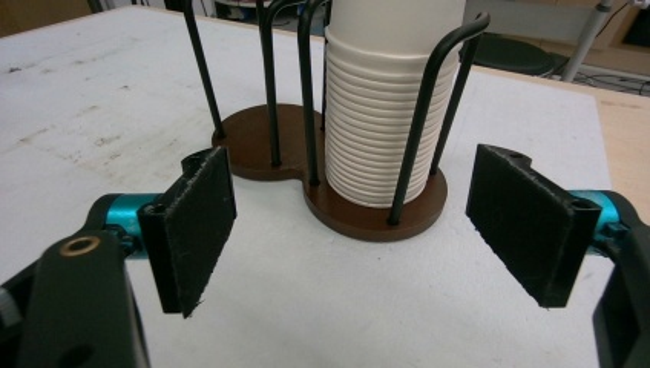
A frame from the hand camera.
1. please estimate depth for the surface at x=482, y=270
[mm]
203 millimeters
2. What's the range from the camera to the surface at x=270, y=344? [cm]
17.0 centimeters
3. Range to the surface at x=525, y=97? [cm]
37.6 centimeters
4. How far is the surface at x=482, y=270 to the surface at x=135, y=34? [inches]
23.4 inches
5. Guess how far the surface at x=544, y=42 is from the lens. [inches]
67.9 inches
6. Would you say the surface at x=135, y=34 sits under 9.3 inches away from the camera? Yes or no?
no
